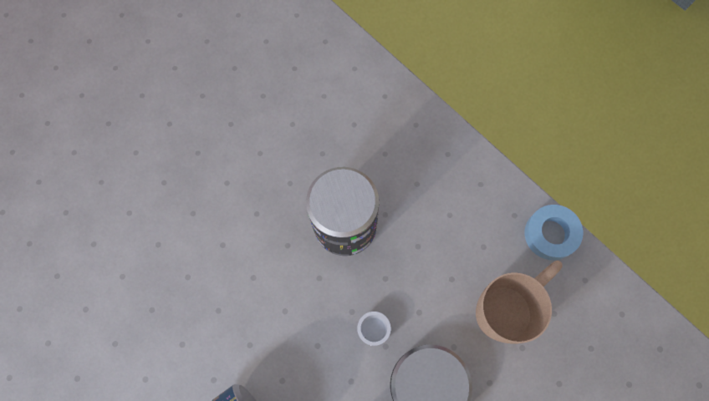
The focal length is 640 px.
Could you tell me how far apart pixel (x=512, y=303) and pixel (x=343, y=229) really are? about 22.2 cm
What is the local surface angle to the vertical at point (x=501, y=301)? about 90 degrees
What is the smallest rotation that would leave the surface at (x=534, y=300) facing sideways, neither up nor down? about 5 degrees
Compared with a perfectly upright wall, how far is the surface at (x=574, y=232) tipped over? about 89 degrees
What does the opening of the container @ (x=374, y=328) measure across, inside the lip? about 2.9 cm
